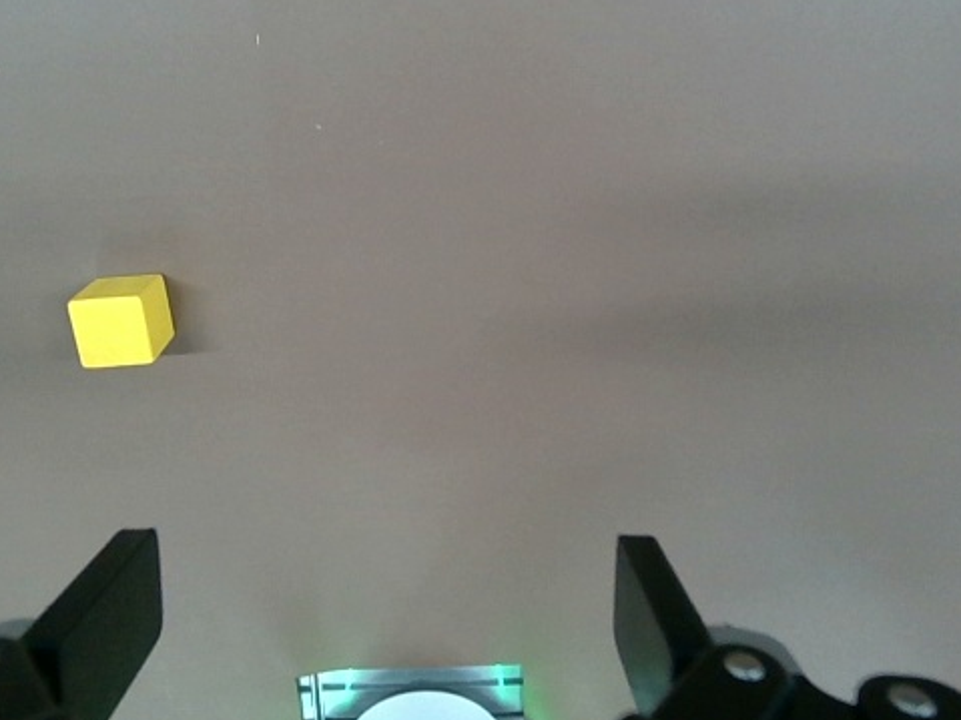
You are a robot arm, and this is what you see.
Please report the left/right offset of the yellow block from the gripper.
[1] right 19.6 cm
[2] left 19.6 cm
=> 2
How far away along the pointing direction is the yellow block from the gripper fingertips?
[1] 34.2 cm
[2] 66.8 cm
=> 1
